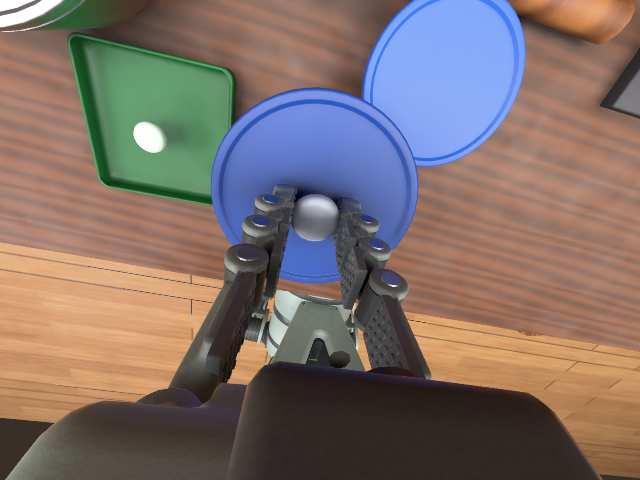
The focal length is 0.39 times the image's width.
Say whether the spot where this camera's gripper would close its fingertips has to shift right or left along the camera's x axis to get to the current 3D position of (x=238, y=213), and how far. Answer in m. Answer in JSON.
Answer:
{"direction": "left", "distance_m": 0.049}

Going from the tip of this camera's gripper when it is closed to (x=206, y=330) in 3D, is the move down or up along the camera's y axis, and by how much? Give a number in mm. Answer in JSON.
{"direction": "down", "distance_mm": 34}

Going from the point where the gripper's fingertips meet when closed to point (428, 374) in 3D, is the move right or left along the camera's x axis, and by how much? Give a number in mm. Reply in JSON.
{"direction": "right", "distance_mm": 31}

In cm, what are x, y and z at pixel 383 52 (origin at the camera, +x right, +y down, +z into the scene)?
(4.4, -12.9, 18.2)

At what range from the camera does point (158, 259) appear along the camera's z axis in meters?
0.340

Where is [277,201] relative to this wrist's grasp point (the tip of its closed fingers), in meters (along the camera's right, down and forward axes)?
(-0.018, -0.009, -0.017)

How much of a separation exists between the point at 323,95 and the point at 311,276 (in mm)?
119

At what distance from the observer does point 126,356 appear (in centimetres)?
189.4

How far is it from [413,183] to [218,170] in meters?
0.115

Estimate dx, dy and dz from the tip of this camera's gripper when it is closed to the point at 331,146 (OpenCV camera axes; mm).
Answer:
(9, -43, -1)

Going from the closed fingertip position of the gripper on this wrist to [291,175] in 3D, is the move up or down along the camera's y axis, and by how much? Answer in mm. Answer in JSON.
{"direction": "up", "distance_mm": 28}

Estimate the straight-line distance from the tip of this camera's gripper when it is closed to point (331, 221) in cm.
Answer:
1.0

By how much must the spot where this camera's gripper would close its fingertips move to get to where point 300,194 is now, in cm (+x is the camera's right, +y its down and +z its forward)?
(-0.9, -1.8, 1.4)

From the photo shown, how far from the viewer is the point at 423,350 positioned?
1.895 meters

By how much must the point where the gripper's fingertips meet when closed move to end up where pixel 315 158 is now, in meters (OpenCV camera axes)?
(0.000, -0.037, 0.003)

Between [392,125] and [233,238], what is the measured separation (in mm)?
120

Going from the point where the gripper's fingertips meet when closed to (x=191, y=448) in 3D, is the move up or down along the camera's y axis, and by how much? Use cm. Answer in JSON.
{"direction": "down", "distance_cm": 3.7}

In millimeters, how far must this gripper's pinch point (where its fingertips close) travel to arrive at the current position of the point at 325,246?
38

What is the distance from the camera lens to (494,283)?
1.207 feet

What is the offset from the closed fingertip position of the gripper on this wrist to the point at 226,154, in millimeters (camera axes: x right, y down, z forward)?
(-50, -38, -1)
